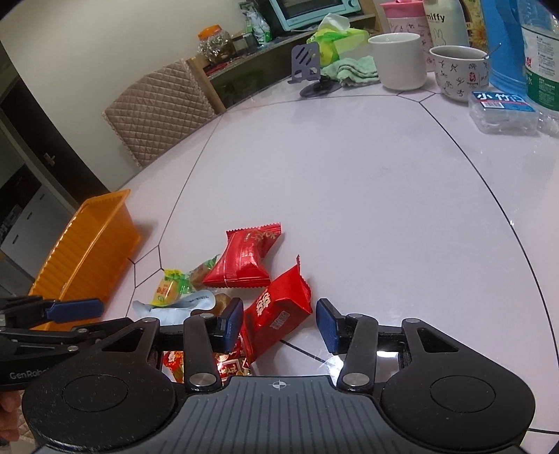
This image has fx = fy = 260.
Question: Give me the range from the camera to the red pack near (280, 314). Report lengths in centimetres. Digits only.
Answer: 15.4

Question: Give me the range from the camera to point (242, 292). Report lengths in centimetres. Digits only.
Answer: 20.9

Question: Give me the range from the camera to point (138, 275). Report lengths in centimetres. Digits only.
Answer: 28.8

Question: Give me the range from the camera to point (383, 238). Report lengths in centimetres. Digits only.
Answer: 18.9

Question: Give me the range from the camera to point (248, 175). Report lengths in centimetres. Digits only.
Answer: 32.1

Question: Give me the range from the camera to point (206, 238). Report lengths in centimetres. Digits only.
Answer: 27.5

